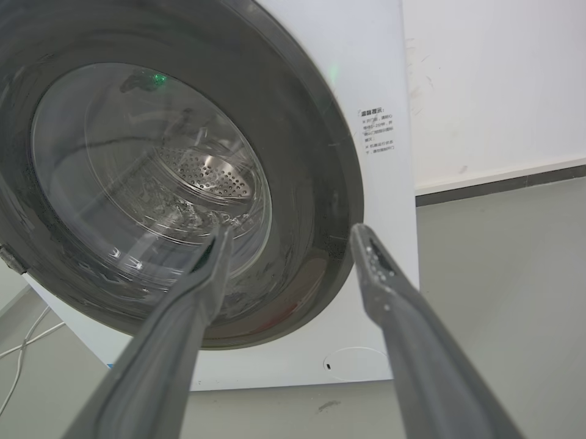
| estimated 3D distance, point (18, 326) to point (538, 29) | 72.9 inches |
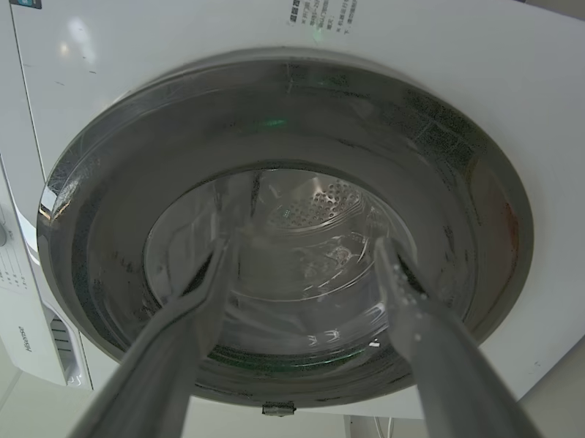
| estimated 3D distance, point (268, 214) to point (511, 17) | 10.9 inches |
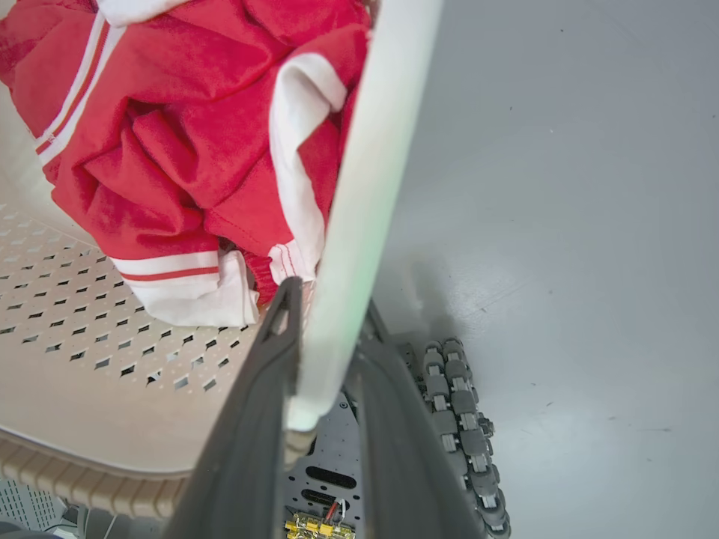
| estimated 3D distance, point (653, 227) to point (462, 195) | 7.7 inches |
